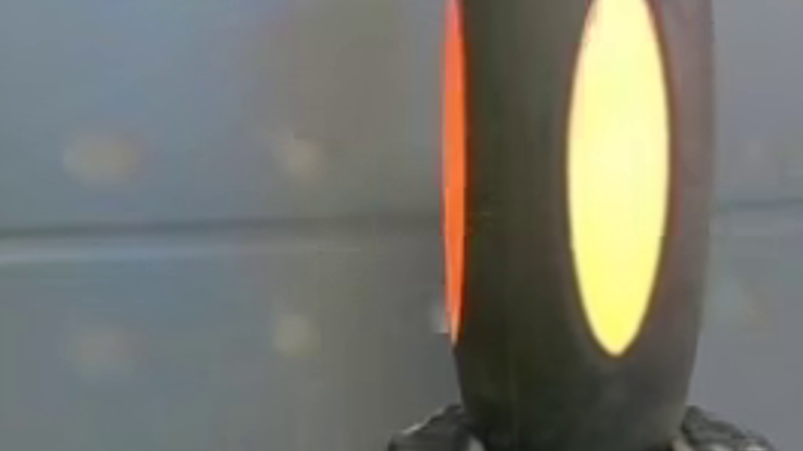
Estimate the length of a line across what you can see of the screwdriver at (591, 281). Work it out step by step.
Physical size ≈ 2.4 cm
Edges: (446, 281), (701, 281)
Size in the image = 701 - 446 = 255 px
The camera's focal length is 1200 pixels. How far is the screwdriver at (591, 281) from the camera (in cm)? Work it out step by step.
Distance = focal length * physical size / size in the image = 1200 * 2.4 / 255 = 11.3 cm
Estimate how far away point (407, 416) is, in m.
0.171
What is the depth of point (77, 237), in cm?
14.3
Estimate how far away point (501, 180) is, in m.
0.106
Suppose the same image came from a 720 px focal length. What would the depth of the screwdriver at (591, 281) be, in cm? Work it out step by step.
Distance = focal length * physical size / size in the image = 720 * 2.4 / 255 = 6.8 cm
